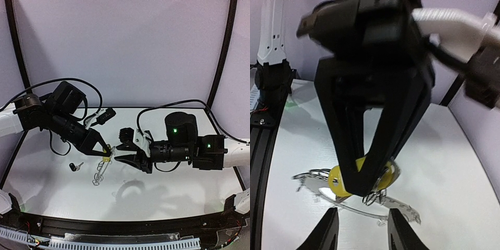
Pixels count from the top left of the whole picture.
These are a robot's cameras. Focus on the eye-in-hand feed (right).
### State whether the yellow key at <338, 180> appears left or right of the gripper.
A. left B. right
A

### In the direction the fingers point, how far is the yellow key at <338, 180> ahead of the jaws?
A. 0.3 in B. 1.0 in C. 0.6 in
B

